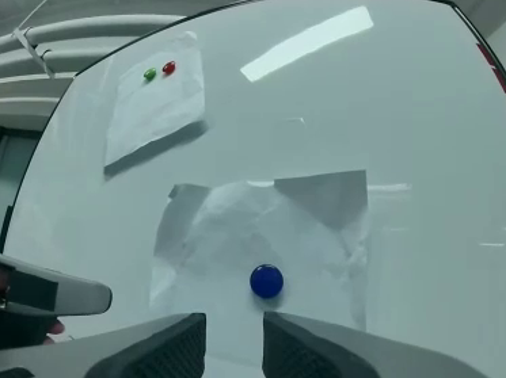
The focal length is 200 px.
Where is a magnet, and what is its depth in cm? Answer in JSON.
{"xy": [266, 282], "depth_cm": 17.2}
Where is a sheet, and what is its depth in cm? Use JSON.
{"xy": [266, 225], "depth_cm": 19.1}
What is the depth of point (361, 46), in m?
0.217
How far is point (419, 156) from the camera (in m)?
0.161
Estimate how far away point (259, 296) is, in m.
0.171
